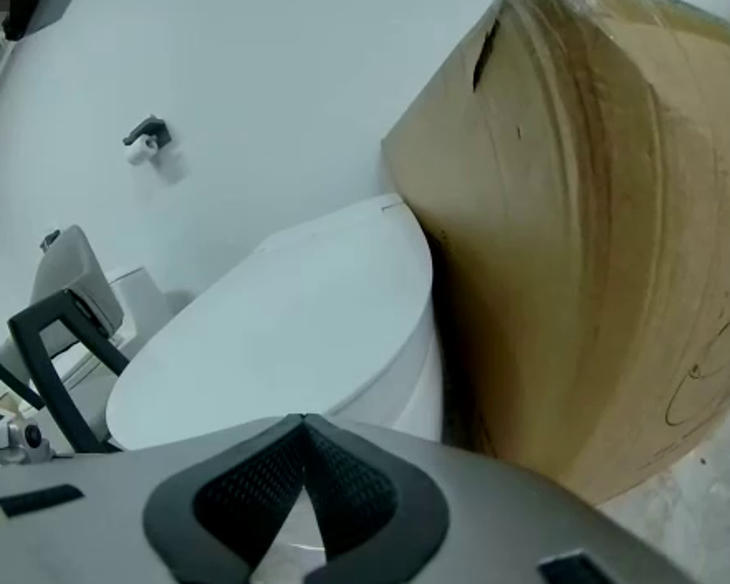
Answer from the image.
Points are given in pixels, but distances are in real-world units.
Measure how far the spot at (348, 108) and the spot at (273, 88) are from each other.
I get 26.2 cm.
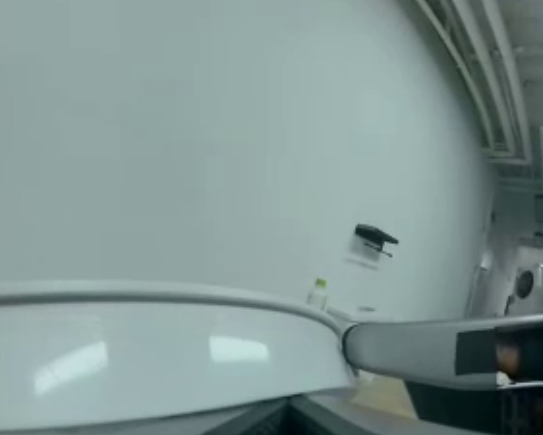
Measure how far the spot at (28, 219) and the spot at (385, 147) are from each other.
I get 148.5 cm.
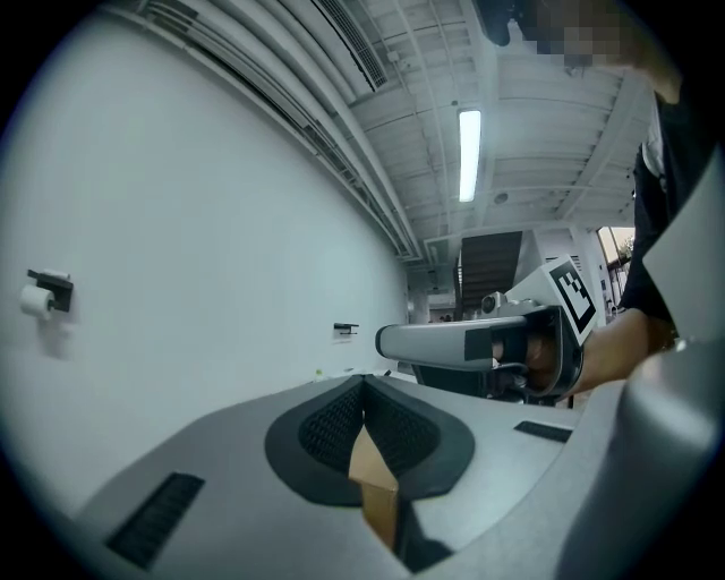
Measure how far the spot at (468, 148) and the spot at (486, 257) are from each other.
I get 261.3 cm.
